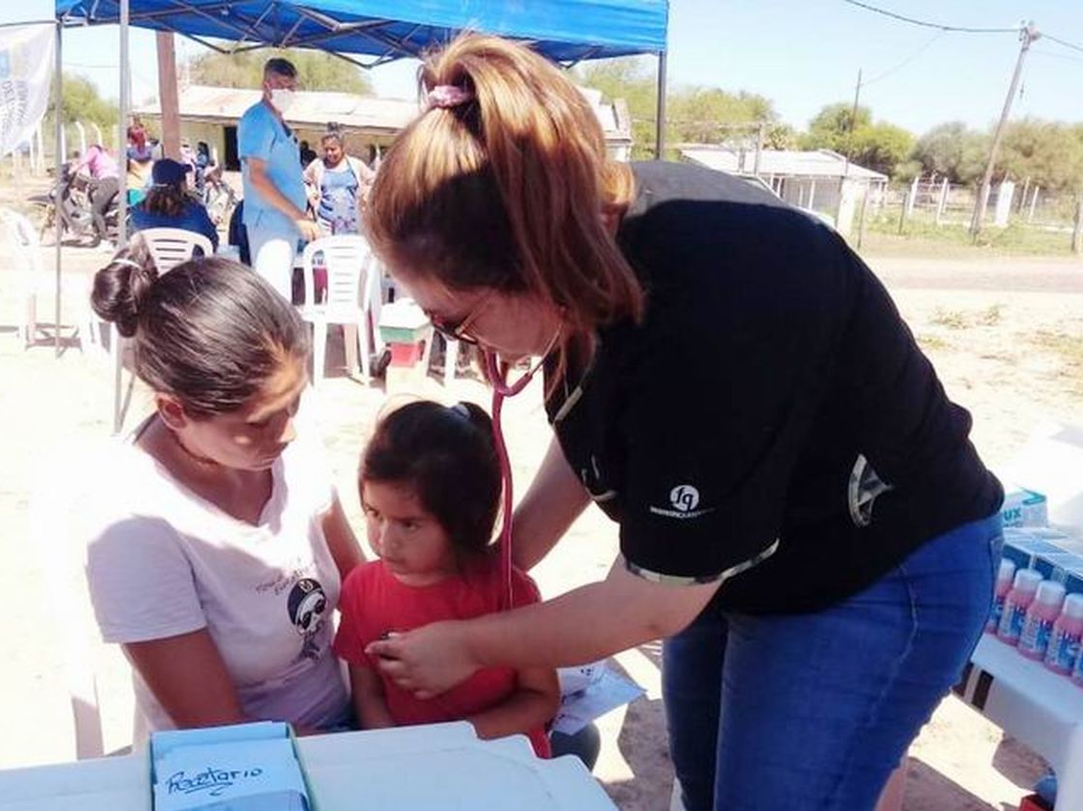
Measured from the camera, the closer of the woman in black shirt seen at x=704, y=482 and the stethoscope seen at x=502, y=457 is the woman in black shirt.
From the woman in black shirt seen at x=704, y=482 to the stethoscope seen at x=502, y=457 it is 38.4 centimetres.
